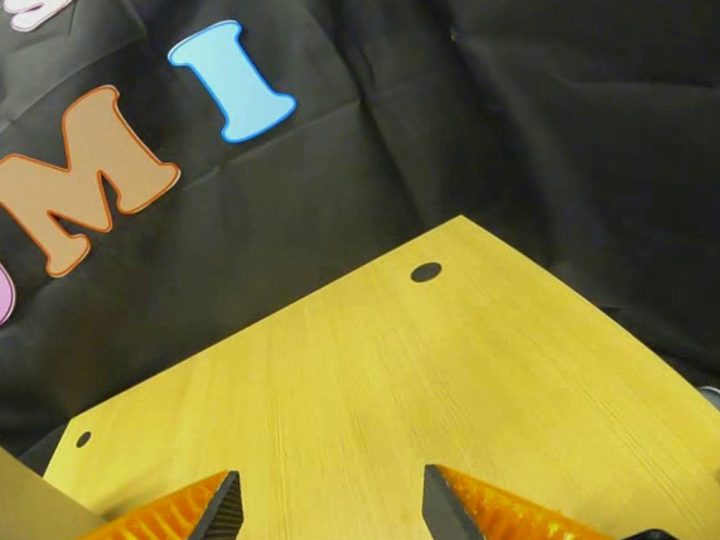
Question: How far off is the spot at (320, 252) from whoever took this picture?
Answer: 86 centimetres.

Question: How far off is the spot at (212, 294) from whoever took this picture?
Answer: 82 centimetres.

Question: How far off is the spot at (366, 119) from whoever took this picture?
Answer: 81 centimetres.

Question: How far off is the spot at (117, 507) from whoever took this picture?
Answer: 45 centimetres.

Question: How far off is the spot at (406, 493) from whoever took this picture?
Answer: 35 centimetres.

